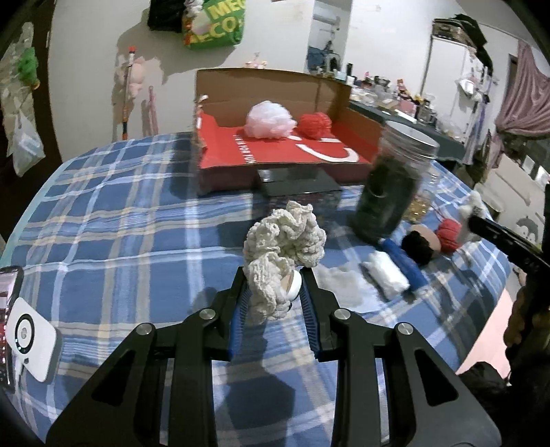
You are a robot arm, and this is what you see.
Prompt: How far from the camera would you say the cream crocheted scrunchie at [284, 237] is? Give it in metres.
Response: 0.094 metres.

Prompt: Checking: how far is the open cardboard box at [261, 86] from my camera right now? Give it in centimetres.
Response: 39.7 centimetres.

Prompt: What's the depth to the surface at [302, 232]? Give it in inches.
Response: 3.9 inches.

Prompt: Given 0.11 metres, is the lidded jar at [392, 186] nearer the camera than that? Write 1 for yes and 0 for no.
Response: 0

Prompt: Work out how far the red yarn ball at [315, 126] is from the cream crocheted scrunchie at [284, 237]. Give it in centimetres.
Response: 39.1 centimetres.

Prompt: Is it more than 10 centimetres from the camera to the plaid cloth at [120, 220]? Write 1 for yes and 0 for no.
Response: 1

